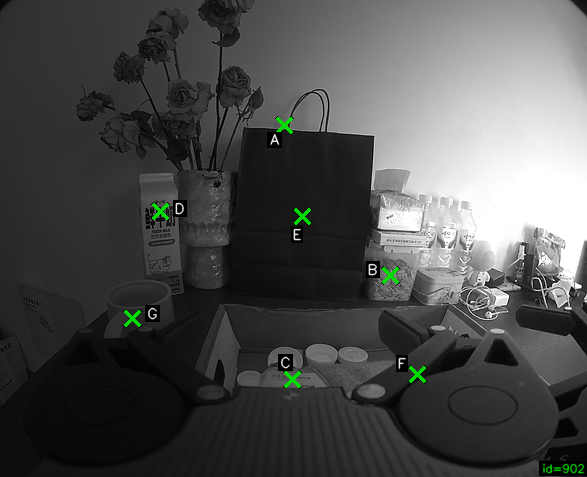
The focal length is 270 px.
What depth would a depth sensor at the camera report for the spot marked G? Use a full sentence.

Along the camera's viewing axis, the spot marked G is 27.8 centimeters out.

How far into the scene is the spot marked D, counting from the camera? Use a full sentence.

In this image, the depth of the spot marked D is roughly 44.8 centimeters.

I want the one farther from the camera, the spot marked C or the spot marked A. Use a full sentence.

In this photo, of the spot marked C and the spot marked A, the more distant one is the spot marked A.

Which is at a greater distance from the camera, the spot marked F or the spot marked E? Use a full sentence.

Between the spot marked F and the spot marked E, the more distant from the lens is the spot marked E.

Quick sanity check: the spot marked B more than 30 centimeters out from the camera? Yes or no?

yes

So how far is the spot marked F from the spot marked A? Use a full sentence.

A string stretched from the spot marked F to the spot marked A would measure 58.7 centimeters.

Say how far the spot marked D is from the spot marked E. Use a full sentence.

The straight-line distance between the spot marked D and the spot marked E is 26.3 centimeters.

